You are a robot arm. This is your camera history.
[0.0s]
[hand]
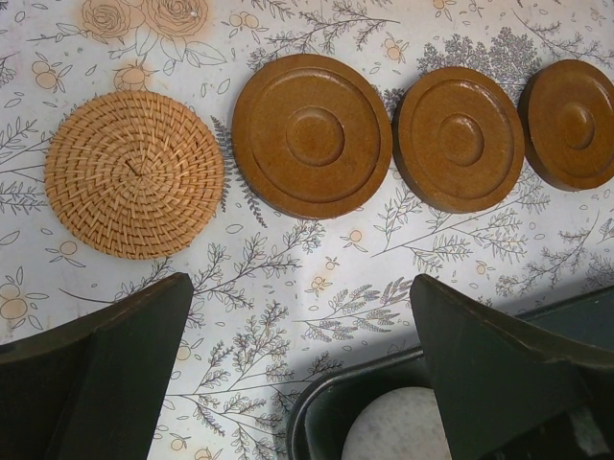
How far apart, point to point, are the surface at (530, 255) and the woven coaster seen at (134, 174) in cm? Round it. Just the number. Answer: 30
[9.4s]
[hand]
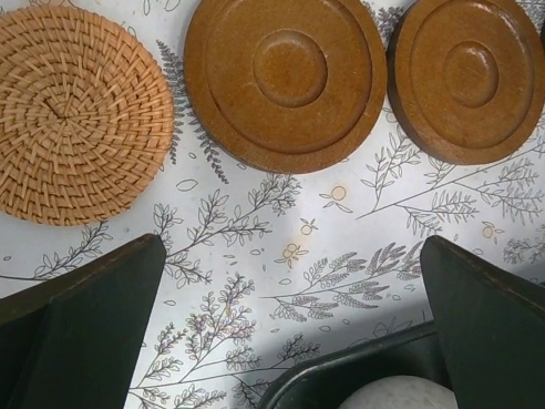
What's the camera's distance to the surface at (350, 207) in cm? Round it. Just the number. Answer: 24
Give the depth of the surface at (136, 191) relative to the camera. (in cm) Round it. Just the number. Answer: 21
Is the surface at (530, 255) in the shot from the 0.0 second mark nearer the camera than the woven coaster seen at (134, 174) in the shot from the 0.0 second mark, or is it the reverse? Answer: woven coaster seen at (134, 174) in the shot from the 0.0 second mark
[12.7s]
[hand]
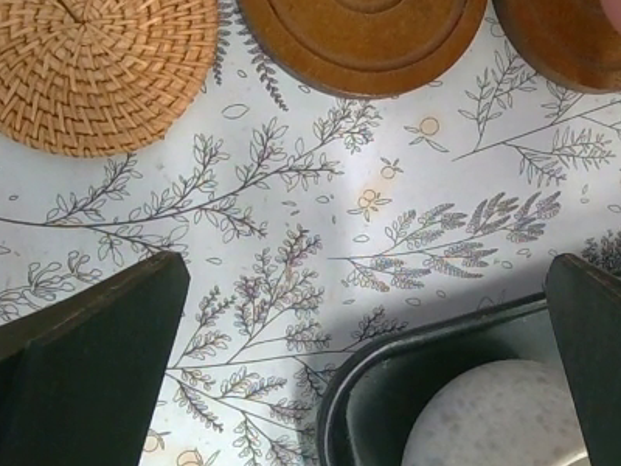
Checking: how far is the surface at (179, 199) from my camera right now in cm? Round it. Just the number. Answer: 24
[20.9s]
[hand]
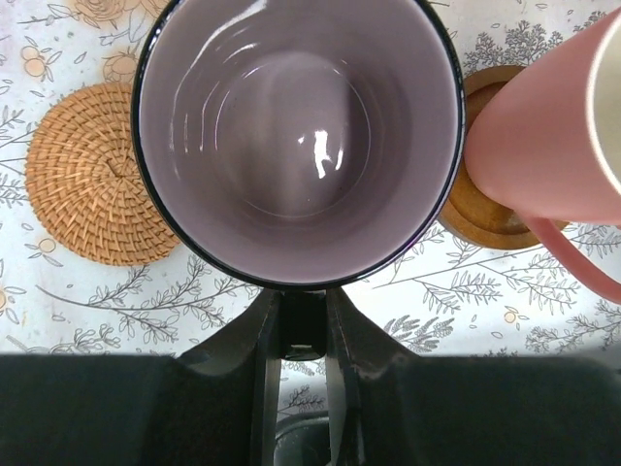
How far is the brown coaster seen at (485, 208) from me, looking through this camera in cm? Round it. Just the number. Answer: 22
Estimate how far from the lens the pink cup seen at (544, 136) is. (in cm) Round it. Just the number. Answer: 14
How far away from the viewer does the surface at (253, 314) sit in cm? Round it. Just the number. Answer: 10
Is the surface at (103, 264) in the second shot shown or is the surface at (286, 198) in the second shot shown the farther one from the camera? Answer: surface at (286, 198) in the second shot shown
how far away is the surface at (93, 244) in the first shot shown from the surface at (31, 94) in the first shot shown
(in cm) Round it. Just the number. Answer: 9
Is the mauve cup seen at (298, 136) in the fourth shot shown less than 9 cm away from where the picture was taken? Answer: No
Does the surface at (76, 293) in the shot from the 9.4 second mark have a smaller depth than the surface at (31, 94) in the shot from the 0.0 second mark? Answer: Yes
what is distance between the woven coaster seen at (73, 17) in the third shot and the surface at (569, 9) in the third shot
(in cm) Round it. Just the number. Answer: 21
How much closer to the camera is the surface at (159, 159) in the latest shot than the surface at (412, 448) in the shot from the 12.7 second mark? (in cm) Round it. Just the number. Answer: 14
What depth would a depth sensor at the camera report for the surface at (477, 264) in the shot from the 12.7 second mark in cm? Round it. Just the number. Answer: 27
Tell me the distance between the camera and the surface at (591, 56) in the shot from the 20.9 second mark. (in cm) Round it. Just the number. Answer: 12
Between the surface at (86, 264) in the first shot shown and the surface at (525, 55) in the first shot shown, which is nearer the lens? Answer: surface at (86, 264) in the first shot shown
